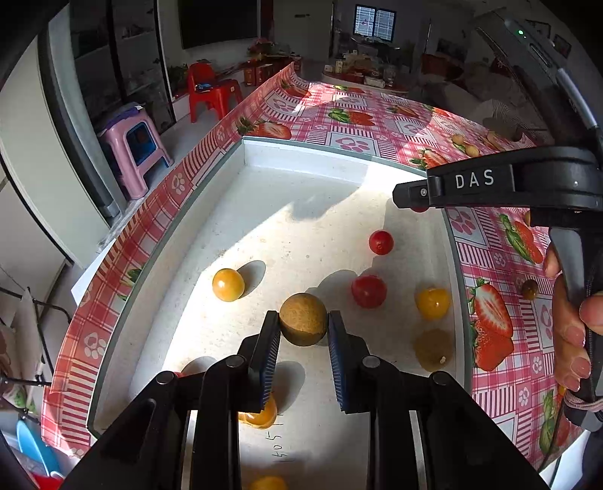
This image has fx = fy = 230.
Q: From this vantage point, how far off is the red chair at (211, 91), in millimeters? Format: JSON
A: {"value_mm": 1388}
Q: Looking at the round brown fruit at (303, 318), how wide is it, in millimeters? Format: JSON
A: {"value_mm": 23}
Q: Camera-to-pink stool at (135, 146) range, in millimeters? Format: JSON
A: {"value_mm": 931}
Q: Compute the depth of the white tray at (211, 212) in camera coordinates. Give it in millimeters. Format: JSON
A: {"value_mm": 198}
